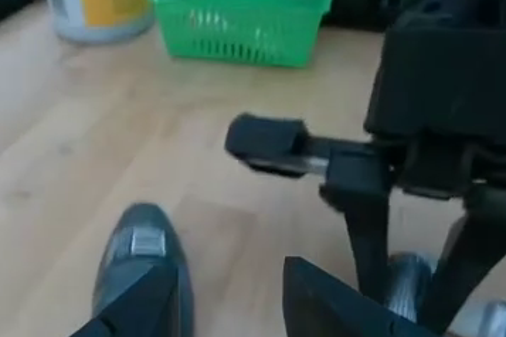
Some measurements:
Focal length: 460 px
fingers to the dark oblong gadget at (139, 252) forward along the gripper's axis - 9 cm
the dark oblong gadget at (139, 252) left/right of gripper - Left
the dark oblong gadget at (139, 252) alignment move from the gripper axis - Left: 3 cm and down: 4 cm
